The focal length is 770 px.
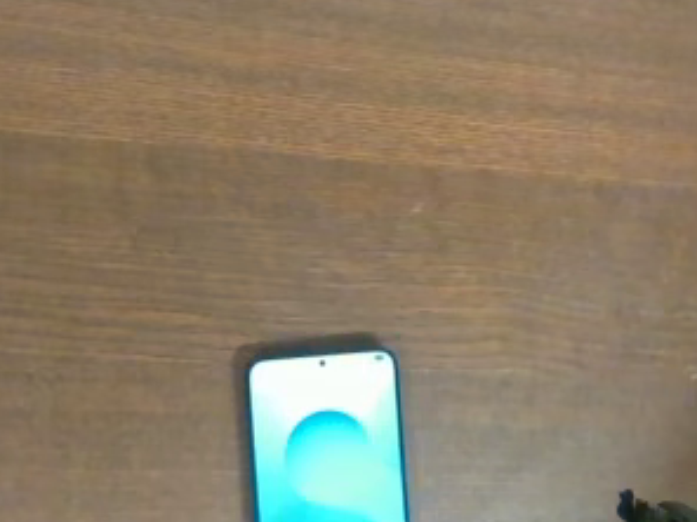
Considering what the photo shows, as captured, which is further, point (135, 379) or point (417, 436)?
point (417, 436)

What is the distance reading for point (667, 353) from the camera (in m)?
0.435

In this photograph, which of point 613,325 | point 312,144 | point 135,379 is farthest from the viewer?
point 613,325

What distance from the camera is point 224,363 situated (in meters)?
0.369

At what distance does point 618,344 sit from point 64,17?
33.4cm

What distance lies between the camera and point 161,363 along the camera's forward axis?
36.1 cm

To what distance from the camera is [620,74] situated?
0.441m

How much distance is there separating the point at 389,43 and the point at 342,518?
243 millimetres

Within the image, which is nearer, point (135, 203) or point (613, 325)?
point (135, 203)

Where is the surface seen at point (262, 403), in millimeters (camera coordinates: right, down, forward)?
(-42, 68, 363)

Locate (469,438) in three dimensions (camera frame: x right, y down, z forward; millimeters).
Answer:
(62, 92, 399)

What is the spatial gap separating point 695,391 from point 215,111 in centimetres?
30.3

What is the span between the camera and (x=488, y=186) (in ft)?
1.359

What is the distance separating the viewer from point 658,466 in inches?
16.81

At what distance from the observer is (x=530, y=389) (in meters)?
0.411

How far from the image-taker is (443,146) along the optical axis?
40.9cm

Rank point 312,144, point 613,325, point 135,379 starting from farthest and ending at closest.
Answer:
1. point 613,325
2. point 312,144
3. point 135,379

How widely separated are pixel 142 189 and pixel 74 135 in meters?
0.041

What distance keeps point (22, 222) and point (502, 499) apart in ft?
0.911

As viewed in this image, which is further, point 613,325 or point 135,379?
point 613,325

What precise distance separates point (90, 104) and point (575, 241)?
0.864ft

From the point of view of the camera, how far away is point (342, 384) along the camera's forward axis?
1.221ft

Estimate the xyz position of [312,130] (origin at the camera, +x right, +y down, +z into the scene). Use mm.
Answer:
(-19, -66, 391)
